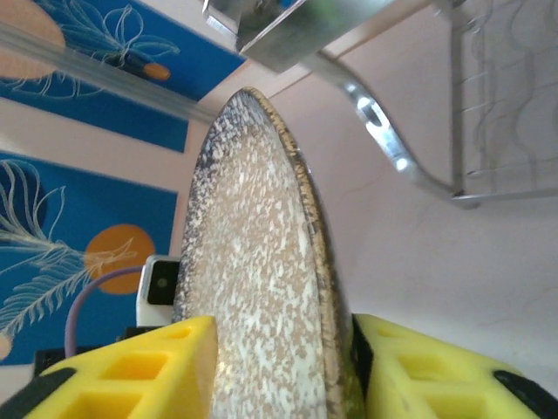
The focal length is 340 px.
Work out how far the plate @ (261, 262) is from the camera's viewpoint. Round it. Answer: 15 cm.
